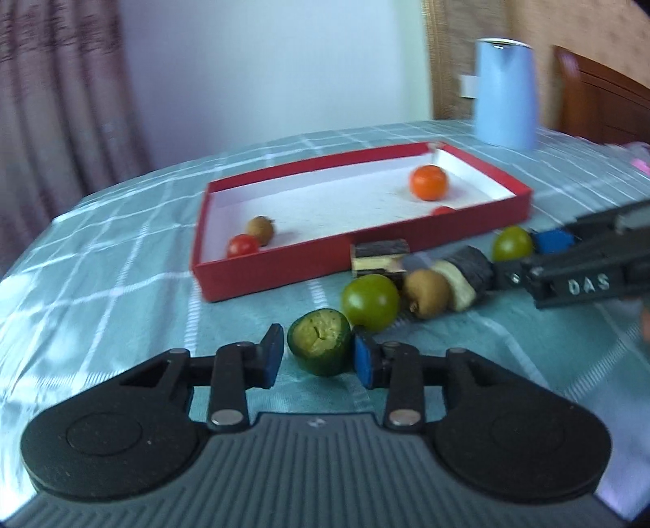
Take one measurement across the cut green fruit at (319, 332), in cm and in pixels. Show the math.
True span ≈ 3.3 cm
Opposite edges: (319, 309), (319, 376)
Apparent span = 376 − 309 = 67 px
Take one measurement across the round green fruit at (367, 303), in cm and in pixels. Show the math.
True span ≈ 3.4 cm
Opposite edges: (341, 303), (400, 303)
Apparent span = 400 − 341 = 59 px
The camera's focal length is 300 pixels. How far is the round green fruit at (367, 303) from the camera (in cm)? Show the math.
Distance from the camera = focal length × true span / apparent span = 300 × 3.4 / 59 = 17.3 cm
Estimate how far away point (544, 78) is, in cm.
83.9
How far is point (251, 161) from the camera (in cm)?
52.0
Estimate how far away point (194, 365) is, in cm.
9.2
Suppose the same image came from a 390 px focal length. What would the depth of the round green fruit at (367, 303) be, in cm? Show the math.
Distance from the camera = focal length × true span / apparent span = 390 × 3.4 / 59 = 22.5 cm
